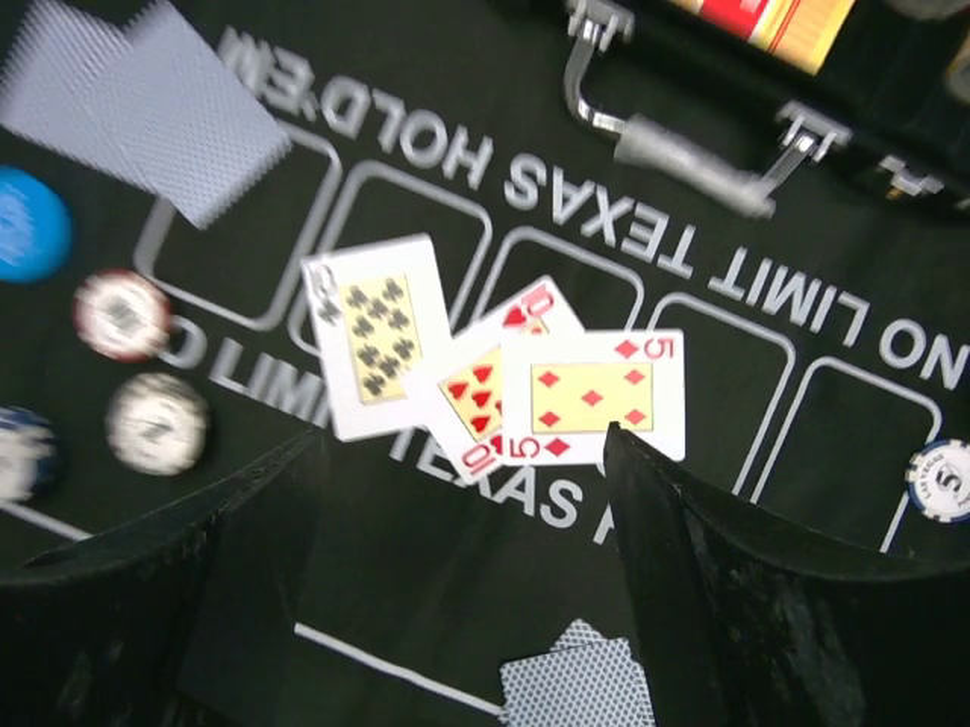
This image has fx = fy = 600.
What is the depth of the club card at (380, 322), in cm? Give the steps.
Physical size ≈ 8.8 cm
Endpoints: (365, 246), (401, 427)
Size in the image = √((401 - 365)² + (427 - 246)²) = 185 px
Distance from the camera = focal length × physical size / size in the image = 600 × 8.8 / 185 = 28.5 cm
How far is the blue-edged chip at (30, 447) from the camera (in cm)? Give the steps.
Physical size ≈ 4.0 cm
Endpoints: (30, 412), (30, 499)
Size in the image = 499 - 412 = 87 px
Distance from the camera = focal length × physical size / size in the image = 600 × 4.0 / 87 = 27.6 cm
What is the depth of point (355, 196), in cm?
28.2
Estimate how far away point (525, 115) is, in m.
0.28
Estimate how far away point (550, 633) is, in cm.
28.5
